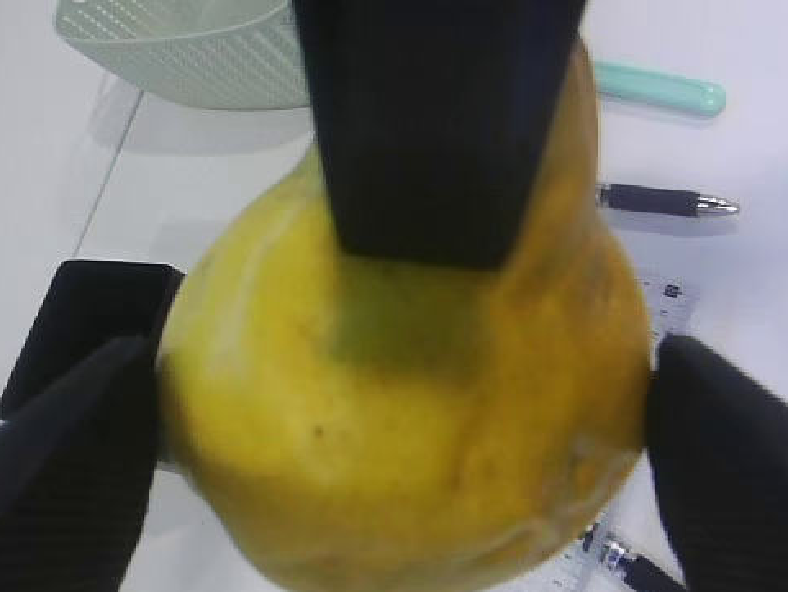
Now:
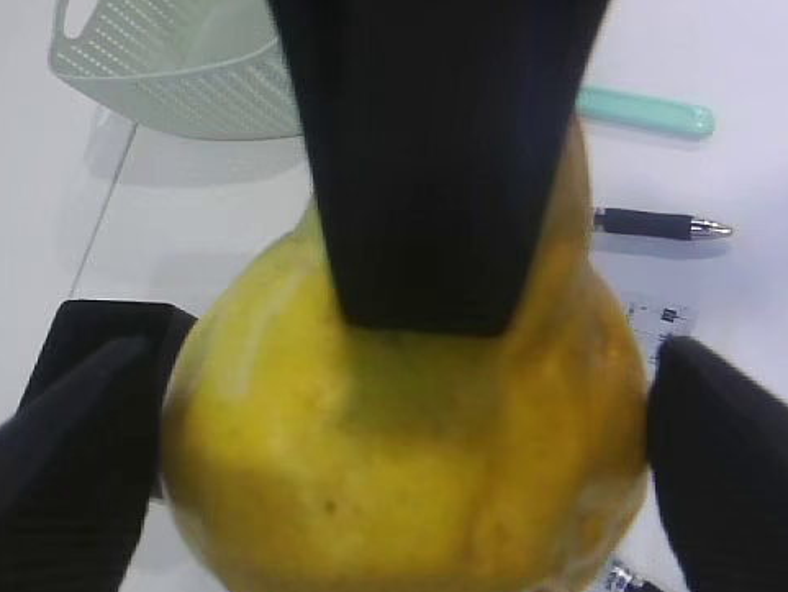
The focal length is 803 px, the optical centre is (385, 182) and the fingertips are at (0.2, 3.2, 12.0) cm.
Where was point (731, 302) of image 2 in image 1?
[735, 279]
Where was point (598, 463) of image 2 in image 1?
[595, 408]
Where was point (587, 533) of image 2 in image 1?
[580, 479]
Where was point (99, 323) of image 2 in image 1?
[97, 279]
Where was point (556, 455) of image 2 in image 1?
[550, 393]
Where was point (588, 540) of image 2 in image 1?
[582, 486]
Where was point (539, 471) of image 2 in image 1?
[533, 408]
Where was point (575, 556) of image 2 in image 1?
[567, 501]
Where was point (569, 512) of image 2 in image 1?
[561, 454]
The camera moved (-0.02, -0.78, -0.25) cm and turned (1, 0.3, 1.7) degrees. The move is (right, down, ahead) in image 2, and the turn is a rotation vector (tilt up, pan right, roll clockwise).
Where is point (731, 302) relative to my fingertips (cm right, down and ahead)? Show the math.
Match in image 1: (735, 279)
Lens distortion: small
Without the rotation = (735, 279) rotated by (-1, -0.3, -1.7) degrees = (734, 283)
Shift in y = 283 - 302 = -19 px
Pixels from centre = 283 - 182 = 101 px
Depth = (focal length * move down - pixels from centre * move ahead) / shift = (803 * (-0.78) - 101 * (-0.25)) / (-19) = (-626.34 - (-25.25)) / (-19) = -601.09 / (-19) = 31.6 cm
Right of the camera = (x - centre x) * depth / focal length = (731 - 385) * 31.6 / 803 = 13.6 cm
Down from the camera = (y - centre y) * depth / focal length = (302 - 182) * 31.6 / 803 = 4.7 cm
From the fingertips = (right, down, depth) - fingertips = (13.6, 4.7, 31.6) - (0.2, 3.2, 12.0) = (13.4, 1.5, 19.6) cm
If I closed now, would that point be between the fingertips? no
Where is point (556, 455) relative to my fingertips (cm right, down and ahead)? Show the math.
Match in image 1: (550, 393)
Lens distortion: small
Without the rotation = (550, 393) rotated by (-1, -0.3, -1.7) degrees = (553, 403)
Shift in y = 403 - 455 = -52 px
Pixels from centre = 403 - 182 = 221 px
Depth = (focal length * move down - pixels from centre * move ahead) / shift = (803 * (-0.78) - 221 * (-0.25)) / (-52) = (-626.34 - (-55.25)) / (-52) = -571.09 / (-52) = 11.0 cm
Right of the camera = (x - centre x) * depth / focal length = (556 - 385) * 11.0 / 803 = 2.3 cm
Down from the camera = (y - centre y) * depth / focal length = (455 - 182) * 11.0 / 803 = 3.7 cm
From the fingertips = (right, down, depth) - fingertips = (2.3, 3.7, 11.0) - (0.2, 3.2, 12.0) = (2.1, 0.5, -1.0) cm
If I closed now, would that point be between the fingertips? maybe
